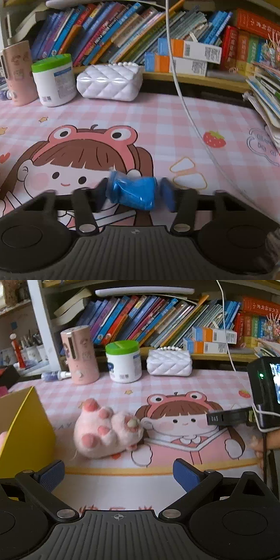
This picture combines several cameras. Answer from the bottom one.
The real-world width of the green-lidded white tub at <124, 362> is close to 0.09 metres.
